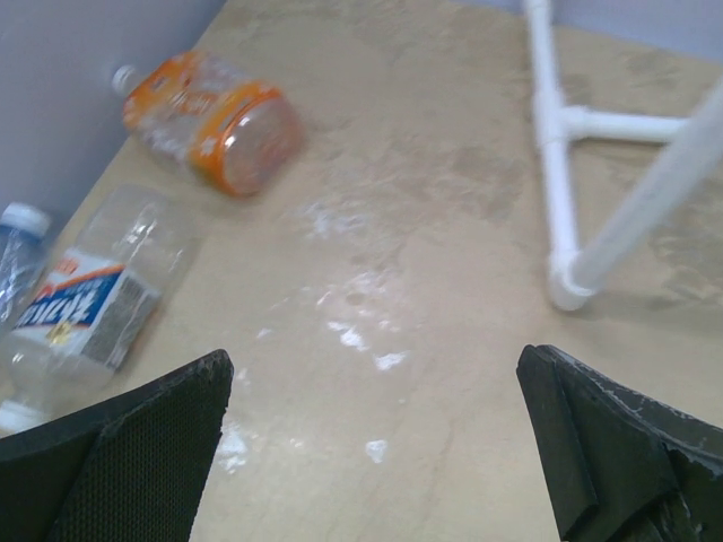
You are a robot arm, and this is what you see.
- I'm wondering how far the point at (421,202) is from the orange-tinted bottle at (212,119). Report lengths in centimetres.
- 19.9 cm
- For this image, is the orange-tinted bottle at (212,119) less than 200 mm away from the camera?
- no
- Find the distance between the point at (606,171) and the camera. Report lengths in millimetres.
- The camera is 471 mm from the point at (606,171).
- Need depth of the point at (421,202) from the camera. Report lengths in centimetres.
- About 46.6 cm from the camera.
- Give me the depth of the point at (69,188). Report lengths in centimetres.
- About 50.9 cm from the camera.
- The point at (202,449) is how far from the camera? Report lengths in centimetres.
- That's 12.7 cm.
